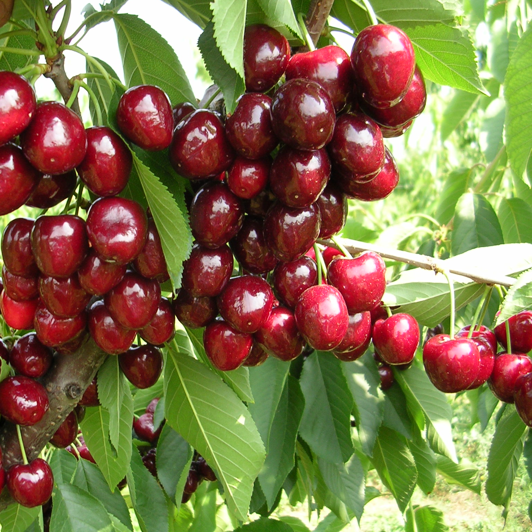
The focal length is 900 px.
For the cherry at (383,64), the width is 2.1cm.
The camera sees the cherry at (383,64) at a depth of 30.5cm.
Measured in 3D, the distance from the cherry at (383,64) to the green leaf at (214,427) is 16.7cm.
